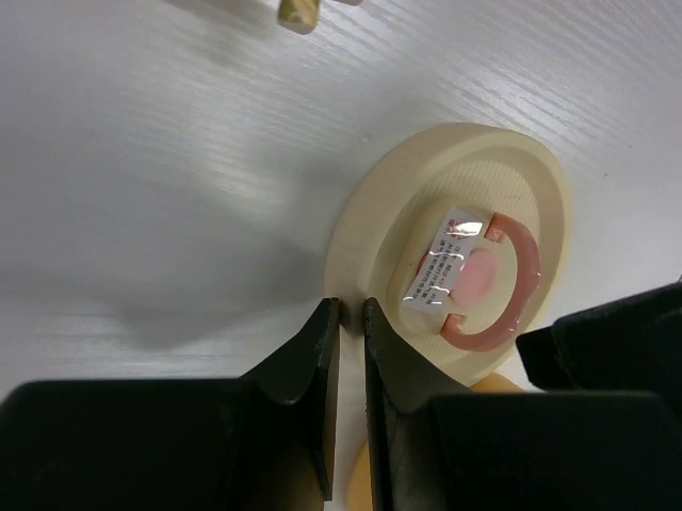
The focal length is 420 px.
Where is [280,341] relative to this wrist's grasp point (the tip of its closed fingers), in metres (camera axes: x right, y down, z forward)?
(-0.025, 0.012, 0.002)

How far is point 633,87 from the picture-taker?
19.9cm

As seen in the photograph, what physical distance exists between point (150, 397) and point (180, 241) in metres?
0.095

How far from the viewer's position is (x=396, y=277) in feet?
0.494

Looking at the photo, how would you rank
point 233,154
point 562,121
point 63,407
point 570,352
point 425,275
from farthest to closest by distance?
1. point 562,121
2. point 425,275
3. point 233,154
4. point 570,352
5. point 63,407

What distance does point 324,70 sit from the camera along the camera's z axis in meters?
0.124

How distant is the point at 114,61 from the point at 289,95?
45mm

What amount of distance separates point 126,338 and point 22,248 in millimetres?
37

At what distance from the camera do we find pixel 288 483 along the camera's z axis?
0.204 ft

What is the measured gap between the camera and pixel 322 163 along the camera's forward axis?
0.134 metres

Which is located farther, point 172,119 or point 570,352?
point 172,119

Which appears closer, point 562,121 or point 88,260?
point 88,260

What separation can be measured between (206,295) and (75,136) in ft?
0.184

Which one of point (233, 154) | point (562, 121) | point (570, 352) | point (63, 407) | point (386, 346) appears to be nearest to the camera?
point (63, 407)

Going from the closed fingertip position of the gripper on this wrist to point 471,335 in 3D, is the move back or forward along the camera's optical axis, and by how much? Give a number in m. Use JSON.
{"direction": "forward", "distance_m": 0.023}

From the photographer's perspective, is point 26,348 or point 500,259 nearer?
point 26,348

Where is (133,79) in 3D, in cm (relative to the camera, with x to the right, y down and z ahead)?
(-5.2, -4.4, 10.1)

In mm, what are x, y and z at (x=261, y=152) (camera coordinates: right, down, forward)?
(-25, -31, 124)

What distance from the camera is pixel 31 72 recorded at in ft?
0.301

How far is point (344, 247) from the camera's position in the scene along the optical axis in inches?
5.55

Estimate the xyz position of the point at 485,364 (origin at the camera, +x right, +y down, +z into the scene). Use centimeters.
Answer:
(6.5, 5.1, 19.3)

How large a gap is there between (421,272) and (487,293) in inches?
1.57

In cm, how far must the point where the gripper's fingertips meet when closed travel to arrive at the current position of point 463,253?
4.9

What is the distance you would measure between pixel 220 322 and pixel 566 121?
169mm

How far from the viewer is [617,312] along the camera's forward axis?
0.203ft

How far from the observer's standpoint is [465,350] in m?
0.173

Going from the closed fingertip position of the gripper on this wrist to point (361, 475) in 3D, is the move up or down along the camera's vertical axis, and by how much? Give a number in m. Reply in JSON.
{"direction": "down", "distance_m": 0.081}
